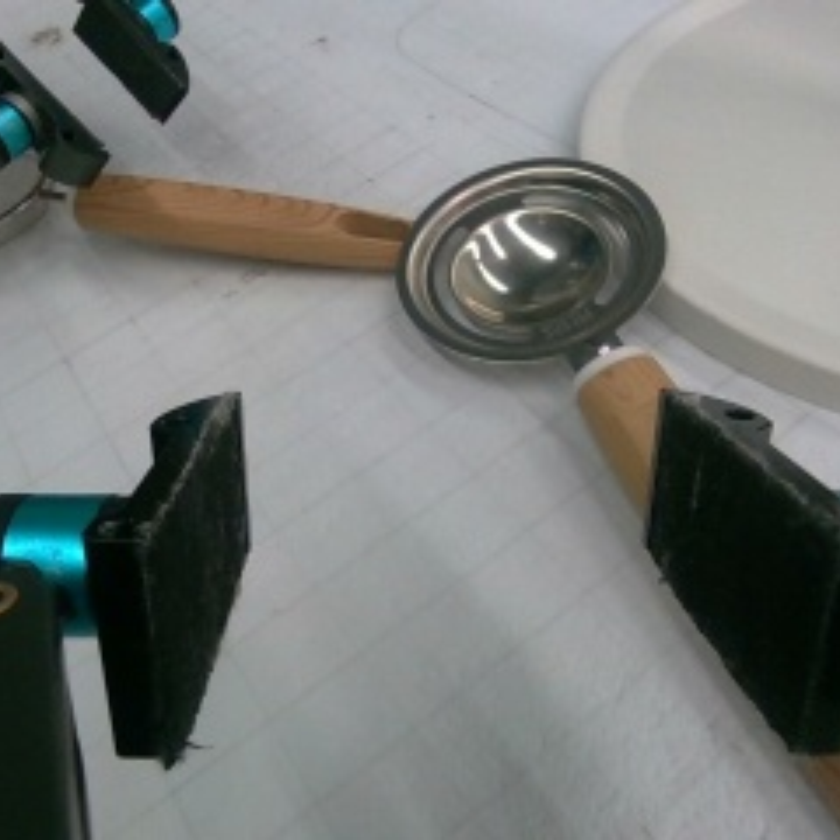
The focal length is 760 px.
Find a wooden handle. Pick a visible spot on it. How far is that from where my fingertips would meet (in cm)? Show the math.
Where the fingertips would meet: pixel (432, 463), depth ~ 11.2 cm
Wooden handle: pixel (204, 218), depth ~ 23.7 cm
Forward = object depth - fingertip depth = 23.7 - 11.2 = 12.5 cm
Right of the fingertips ~ -6.1 cm
Down from the fingertips ~ -6.9 cm
Total distance = sqrt(forward**2 + right**2 + down**2) = sqrt(12.5**2 + (-6.1)**2 + (-6.9)**2) = 15.5 cm
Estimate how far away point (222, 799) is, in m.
0.15
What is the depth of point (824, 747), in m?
0.07
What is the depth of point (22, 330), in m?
0.25
